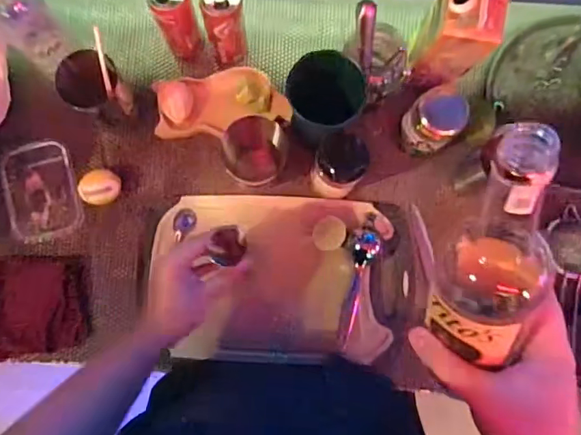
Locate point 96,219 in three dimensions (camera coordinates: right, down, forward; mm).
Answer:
(-290, 4, 725)

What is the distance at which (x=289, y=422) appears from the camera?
64.4cm

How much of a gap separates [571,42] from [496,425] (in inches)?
25.02

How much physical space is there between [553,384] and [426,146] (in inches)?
15.18

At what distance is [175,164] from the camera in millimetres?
768

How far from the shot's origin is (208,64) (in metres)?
0.784

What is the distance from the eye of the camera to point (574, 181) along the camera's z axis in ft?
2.577

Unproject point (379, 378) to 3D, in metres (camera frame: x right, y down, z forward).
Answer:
(0.121, 0.220, 0.686)

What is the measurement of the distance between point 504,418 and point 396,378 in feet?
1.062

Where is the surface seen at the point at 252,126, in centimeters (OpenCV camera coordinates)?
(-5.0, -11.8, 63.7)

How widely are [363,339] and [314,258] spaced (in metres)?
0.131

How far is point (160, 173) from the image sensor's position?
29.98 inches

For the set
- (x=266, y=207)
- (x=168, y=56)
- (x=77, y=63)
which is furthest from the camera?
(x=168, y=56)

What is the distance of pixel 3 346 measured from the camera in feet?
2.291

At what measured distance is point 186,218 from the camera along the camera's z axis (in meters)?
0.729

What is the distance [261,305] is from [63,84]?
0.391 metres

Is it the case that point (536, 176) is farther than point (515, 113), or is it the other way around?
point (515, 113)

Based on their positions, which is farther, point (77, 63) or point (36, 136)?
point (36, 136)

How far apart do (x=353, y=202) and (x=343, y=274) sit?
11.2 cm

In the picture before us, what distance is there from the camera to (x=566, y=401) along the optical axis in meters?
0.369

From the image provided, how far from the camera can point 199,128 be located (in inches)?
29.90

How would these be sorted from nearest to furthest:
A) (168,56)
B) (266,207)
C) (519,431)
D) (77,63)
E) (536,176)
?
(536,176) → (519,431) → (77,63) → (266,207) → (168,56)

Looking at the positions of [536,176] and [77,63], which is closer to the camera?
[536,176]
